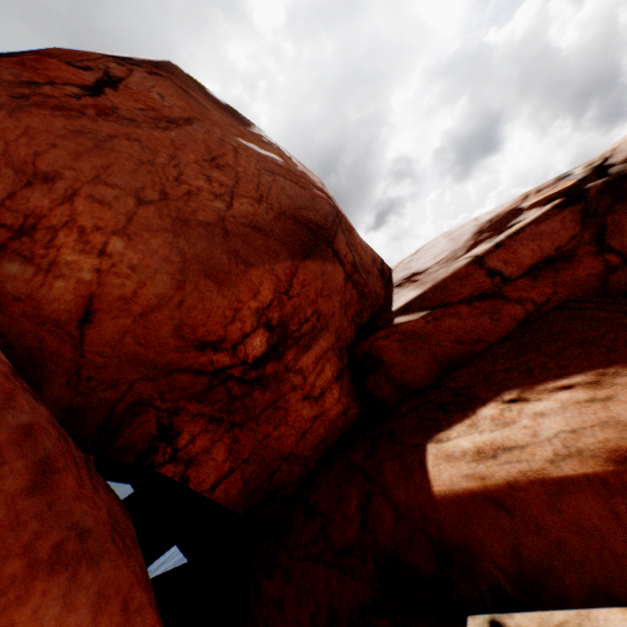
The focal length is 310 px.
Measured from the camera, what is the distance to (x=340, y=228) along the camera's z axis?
873cm

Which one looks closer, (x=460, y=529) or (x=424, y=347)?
(x=460, y=529)

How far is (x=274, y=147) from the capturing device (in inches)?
383

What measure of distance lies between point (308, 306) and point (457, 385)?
3.61 meters

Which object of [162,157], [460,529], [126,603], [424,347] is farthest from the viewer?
[424,347]

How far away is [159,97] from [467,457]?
1048 cm

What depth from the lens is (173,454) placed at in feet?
19.8

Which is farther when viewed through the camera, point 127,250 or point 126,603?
point 127,250

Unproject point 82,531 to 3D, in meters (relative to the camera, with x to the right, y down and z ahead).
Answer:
(-1.98, 1.87, 2.69)

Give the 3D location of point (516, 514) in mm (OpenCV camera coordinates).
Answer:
(2786, 2759, 4297)

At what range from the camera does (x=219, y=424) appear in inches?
252

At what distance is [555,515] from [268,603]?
472cm

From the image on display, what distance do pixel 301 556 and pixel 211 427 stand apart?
112 inches

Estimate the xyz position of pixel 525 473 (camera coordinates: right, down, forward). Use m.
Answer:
(3.05, 2.31, 4.51)

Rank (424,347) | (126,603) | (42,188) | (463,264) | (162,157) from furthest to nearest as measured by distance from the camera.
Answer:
(463,264) → (424,347) → (162,157) → (42,188) → (126,603)

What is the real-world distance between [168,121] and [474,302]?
8623 millimetres

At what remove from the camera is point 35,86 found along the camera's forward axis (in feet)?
19.1

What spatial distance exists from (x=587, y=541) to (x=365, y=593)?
299 cm

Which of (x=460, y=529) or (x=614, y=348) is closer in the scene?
(x=460, y=529)

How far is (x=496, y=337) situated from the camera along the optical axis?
7.46 m

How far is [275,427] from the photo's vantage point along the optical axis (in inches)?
273

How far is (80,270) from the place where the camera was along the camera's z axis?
16.2 ft

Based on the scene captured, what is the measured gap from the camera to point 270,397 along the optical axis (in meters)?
6.71
